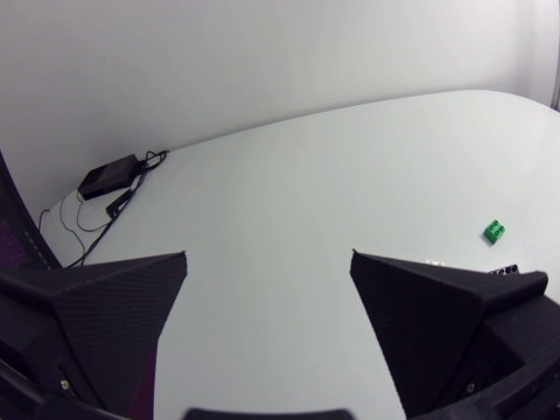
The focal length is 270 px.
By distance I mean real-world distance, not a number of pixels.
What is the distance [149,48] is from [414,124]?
0.782 m

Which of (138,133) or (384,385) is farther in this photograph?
(138,133)

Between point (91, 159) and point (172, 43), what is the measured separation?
564 mm

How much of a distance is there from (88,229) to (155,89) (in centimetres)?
48.1

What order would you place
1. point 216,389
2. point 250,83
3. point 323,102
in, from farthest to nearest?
point 323,102, point 250,83, point 216,389

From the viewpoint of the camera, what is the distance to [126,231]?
607mm

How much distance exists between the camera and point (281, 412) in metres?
0.280

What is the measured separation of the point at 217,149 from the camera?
77.4 centimetres

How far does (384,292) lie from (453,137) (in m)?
0.672

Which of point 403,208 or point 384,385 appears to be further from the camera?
point 403,208

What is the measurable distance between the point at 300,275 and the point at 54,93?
3.221 ft

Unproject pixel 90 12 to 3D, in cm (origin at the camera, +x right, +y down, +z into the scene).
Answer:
(-54.8, -56.5, 45.3)

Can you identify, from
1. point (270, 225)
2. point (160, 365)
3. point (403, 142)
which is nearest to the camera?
point (160, 365)

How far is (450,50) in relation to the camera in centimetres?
63.6

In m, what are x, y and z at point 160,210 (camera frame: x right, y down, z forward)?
(-0.306, 0.005, 0.633)

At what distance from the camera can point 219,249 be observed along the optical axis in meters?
0.505

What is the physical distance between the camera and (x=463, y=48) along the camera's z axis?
0.623 metres

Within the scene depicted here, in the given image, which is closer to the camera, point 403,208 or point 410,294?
point 410,294

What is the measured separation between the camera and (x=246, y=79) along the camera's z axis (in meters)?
0.703

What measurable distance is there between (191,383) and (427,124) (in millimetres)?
795

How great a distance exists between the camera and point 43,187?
88.4 cm

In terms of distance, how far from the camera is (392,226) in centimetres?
44.6

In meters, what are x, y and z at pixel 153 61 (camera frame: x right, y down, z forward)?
(-0.367, -0.429, 0.619)
